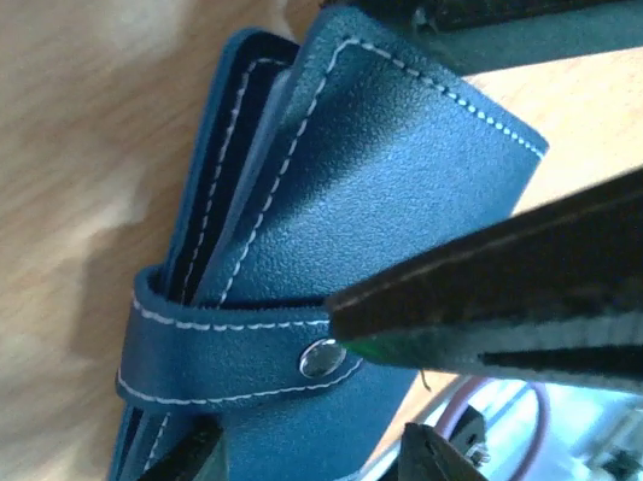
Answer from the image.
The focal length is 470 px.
Question: How big is the sideways gap from the hand to the card holder near column 346, row 156, and which way in centimetres? Return JSON. Count right as positive.
Answer: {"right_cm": 0.5}

Question: Measure how far the card holder near column 346, row 156 sits above or below the gripper's centerline in the wrist view. Answer in centimetres. Return JSON. Use signs: + is up.
Answer: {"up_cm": 5.8}

Question: What's the depth to the card holder near column 346, row 156 in centimetres? Return JSON.
Answer: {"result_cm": 7.2}

